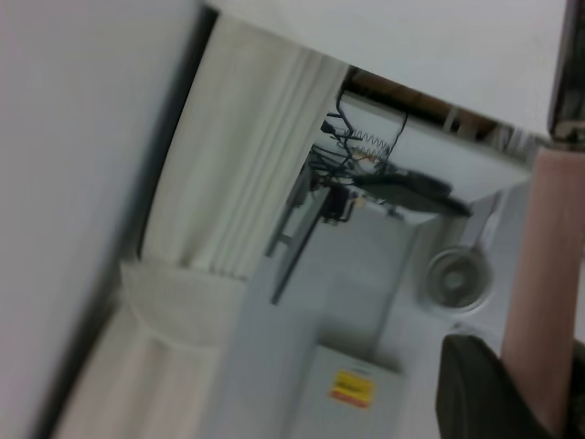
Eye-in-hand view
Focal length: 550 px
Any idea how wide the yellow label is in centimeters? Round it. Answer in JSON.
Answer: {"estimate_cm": 19}
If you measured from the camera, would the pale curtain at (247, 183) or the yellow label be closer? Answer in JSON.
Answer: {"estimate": "pale curtain"}
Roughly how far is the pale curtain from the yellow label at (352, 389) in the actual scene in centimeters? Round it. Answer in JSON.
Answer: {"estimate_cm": 209}
